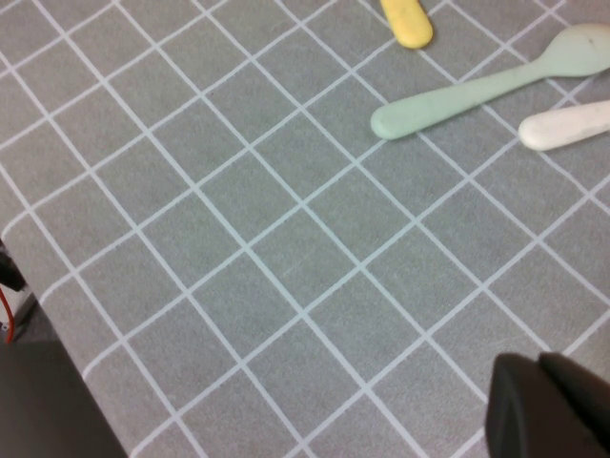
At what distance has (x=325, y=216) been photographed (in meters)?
0.32

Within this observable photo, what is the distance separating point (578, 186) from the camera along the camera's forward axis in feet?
1.02

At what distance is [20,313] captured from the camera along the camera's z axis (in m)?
1.07

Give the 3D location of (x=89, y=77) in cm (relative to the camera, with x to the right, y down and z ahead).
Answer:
(-13.3, -10.2, 36.2)

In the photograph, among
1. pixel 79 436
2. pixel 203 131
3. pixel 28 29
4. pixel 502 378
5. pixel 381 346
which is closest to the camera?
pixel 502 378

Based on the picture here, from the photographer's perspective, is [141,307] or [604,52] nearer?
[141,307]

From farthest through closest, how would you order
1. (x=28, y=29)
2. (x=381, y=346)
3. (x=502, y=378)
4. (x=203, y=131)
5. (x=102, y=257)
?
(x=28, y=29)
(x=203, y=131)
(x=102, y=257)
(x=381, y=346)
(x=502, y=378)

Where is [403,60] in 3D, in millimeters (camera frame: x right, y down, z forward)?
(61, -110, 350)

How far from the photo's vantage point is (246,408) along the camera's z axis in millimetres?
281

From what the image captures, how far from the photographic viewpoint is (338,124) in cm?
33.7

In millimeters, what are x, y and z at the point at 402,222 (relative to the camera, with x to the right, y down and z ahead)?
(54, -11, 311)

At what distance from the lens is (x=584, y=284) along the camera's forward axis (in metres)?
0.29

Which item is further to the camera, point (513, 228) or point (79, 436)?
point (79, 436)

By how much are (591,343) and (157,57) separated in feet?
0.97

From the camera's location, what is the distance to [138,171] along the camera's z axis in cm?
33.5

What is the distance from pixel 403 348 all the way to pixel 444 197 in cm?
8.7

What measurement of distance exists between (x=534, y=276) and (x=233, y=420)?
6.56 inches

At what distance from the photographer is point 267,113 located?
1.126ft

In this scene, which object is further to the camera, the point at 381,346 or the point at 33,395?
the point at 33,395

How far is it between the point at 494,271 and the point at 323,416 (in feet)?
0.37

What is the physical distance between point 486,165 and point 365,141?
68 millimetres

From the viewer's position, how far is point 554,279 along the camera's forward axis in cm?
29.4

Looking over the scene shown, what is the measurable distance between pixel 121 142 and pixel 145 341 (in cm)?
12.1
